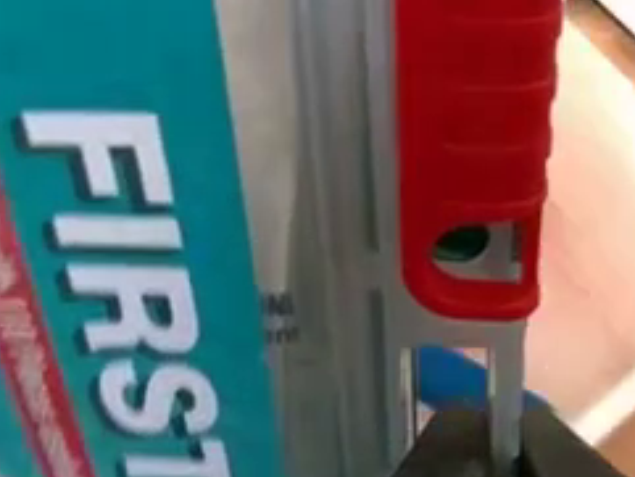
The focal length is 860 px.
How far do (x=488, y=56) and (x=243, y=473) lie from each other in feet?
0.198

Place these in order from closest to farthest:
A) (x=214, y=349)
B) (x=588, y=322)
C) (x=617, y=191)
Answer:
(x=214, y=349) < (x=617, y=191) < (x=588, y=322)

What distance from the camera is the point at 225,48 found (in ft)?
0.272

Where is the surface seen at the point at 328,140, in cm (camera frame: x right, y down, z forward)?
(0.1, -0.9, 8.5)

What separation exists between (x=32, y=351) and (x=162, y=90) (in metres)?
0.039

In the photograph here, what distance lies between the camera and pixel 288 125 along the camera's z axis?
85mm

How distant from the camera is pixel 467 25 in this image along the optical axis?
2.95 inches

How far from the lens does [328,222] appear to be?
0.089 meters

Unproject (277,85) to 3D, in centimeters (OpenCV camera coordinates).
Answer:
(-0.3, -1.4, 8.3)

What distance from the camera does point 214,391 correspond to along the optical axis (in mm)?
102

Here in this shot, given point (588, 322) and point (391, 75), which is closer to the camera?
point (391, 75)

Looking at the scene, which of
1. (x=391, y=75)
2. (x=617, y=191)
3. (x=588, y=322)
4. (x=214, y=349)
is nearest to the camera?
(x=391, y=75)

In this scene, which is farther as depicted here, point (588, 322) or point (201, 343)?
point (588, 322)

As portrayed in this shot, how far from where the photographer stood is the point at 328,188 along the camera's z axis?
0.285ft

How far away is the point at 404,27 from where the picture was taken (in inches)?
3.03

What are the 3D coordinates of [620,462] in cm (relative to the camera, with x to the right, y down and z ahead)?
(19.1, 14.1, 51.2)

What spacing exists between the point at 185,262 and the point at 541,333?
48.5 centimetres

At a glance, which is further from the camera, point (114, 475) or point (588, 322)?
point (588, 322)

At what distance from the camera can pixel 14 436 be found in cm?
11.3

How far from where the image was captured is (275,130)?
0.086 m

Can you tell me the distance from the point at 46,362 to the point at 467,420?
5.1 centimetres

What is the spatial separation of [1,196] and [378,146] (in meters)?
0.042
